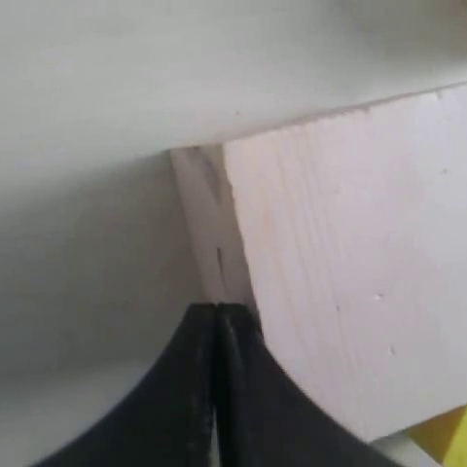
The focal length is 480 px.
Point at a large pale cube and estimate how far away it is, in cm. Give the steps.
Location: (373, 253)
Opposite edges: (349, 112), (419, 422)
Span in pixels = √((419 − 349)² + (422 − 112)²) = 318 px
True span ≈ 7.4 cm
Depth = focal length × true span / span in pixels = 480 × 7.4 / 318 = 11.2 cm
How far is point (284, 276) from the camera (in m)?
0.10
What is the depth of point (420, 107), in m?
0.10
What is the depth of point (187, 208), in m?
0.17
